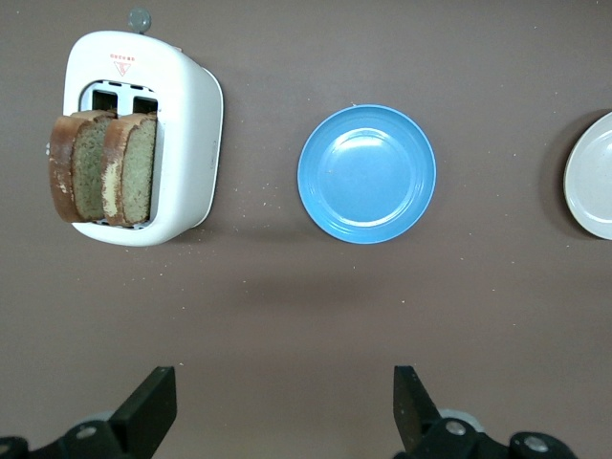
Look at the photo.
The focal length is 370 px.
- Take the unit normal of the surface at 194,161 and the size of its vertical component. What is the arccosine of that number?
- approx. 88°
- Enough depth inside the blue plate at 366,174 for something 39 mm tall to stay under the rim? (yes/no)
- no
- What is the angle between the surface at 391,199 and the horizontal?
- approx. 4°
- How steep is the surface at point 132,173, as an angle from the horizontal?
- approx. 86°
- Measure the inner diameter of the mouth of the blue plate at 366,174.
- approx. 187 mm
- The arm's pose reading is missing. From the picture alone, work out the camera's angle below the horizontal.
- approx. 79°
